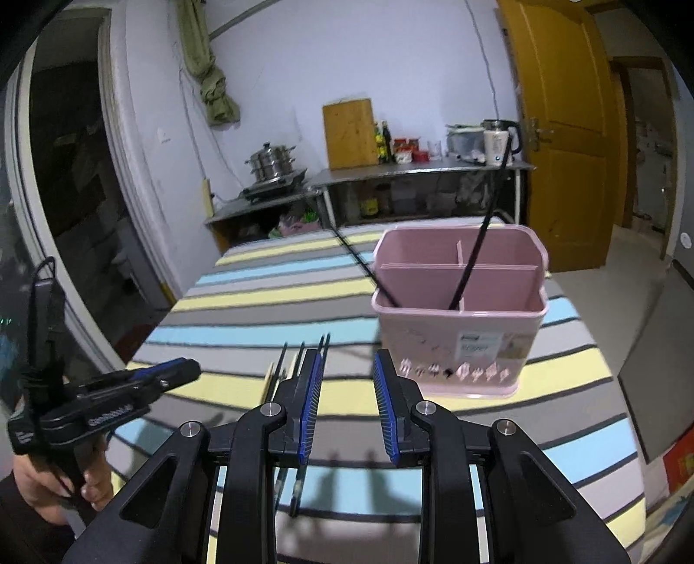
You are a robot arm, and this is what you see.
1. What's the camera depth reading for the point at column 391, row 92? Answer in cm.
126.4
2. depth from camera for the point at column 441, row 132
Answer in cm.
135.0
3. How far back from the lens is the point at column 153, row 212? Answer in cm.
106.2
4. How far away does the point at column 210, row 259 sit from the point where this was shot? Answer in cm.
145.2
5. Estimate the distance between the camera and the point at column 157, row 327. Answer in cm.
46.4
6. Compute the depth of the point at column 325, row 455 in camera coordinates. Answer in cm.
21.4
